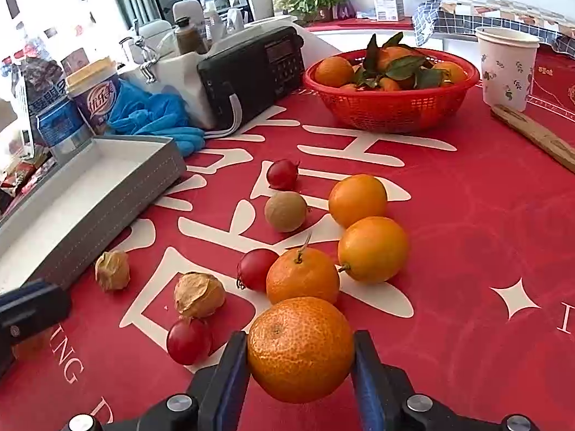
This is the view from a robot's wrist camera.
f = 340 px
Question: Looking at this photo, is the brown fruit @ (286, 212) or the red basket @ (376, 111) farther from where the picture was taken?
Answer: the red basket

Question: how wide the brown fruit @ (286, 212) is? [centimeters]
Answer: 2.5 cm

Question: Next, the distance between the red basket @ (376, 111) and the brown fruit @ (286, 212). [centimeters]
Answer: 12.2 cm

